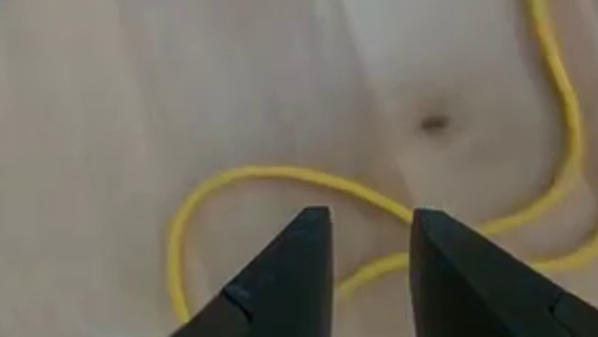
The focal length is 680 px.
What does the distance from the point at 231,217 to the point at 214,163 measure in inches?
0.44

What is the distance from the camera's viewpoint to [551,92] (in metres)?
0.12

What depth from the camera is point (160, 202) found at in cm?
13.8

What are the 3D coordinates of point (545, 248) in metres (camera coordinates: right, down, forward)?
(0.046, 0.015, 0.126)

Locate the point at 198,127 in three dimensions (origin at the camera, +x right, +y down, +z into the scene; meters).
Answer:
(-0.020, -0.008, 0.136)

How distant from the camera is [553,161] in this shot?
12.5 centimetres

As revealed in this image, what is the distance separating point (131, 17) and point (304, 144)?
0.04 m

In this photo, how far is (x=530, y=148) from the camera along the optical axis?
12.5 cm

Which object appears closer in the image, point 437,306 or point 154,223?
point 437,306

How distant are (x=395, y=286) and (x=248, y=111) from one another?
44 millimetres

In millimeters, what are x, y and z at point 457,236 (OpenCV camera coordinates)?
(22, 9, 94)

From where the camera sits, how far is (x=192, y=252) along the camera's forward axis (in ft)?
0.45

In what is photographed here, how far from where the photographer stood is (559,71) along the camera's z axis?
12.2 cm

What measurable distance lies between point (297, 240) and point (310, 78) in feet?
0.16

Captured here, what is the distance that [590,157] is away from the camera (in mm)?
124

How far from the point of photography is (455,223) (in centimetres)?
9.9

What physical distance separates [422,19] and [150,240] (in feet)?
0.23

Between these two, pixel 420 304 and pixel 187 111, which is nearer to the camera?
pixel 420 304

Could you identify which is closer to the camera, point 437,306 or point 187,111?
point 437,306

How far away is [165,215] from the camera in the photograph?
5.45 inches
